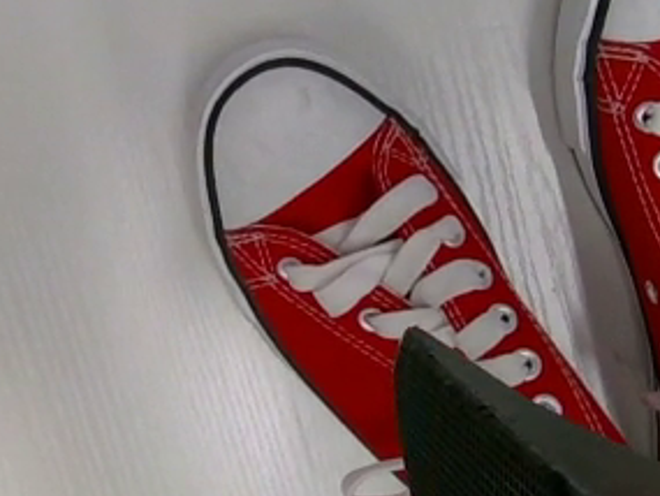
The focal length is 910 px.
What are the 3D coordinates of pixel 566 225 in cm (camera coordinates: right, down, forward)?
(8.6, -0.8, 35.3)

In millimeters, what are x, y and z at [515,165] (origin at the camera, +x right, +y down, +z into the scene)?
(67, -31, 350)

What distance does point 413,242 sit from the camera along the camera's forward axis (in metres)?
0.29

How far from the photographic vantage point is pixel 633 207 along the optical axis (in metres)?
0.31

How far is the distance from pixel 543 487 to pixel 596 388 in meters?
0.28

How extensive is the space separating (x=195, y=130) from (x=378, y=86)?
7.4cm

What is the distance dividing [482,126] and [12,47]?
181mm

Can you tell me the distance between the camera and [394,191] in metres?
0.30

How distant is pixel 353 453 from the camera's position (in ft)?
1.18

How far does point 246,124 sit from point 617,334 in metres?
0.16

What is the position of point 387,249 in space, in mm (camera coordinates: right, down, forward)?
(18, 0, 303)

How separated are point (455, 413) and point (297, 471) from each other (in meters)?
0.25

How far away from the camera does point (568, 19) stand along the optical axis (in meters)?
0.32

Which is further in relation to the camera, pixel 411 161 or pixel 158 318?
pixel 158 318

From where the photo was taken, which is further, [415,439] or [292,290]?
[292,290]

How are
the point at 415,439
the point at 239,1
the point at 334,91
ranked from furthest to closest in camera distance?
1. the point at 239,1
2. the point at 334,91
3. the point at 415,439

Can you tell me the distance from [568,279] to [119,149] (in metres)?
0.18

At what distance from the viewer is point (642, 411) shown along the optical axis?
0.36 metres

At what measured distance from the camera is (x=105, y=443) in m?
0.35

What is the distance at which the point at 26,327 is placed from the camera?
34.8 centimetres

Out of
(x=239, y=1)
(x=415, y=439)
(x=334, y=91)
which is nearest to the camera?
(x=415, y=439)

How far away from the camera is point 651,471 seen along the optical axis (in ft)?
0.32

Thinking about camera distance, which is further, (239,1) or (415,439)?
(239,1)
